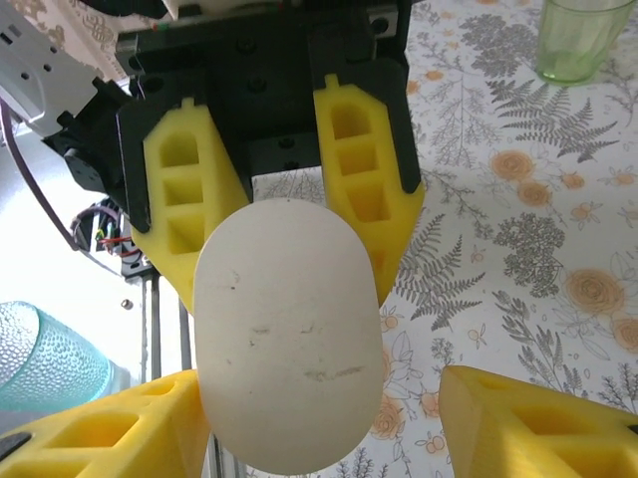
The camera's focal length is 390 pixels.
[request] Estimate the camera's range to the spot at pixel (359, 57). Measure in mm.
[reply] About 108 mm.
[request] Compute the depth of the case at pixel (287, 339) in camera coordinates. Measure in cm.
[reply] It's about 8.1 cm away.
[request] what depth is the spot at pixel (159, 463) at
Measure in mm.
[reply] 65 mm.
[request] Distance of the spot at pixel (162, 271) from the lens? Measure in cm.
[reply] That's 10.3 cm.
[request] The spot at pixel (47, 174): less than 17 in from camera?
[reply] Nope.
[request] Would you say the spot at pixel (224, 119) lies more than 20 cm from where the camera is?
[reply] Nope.
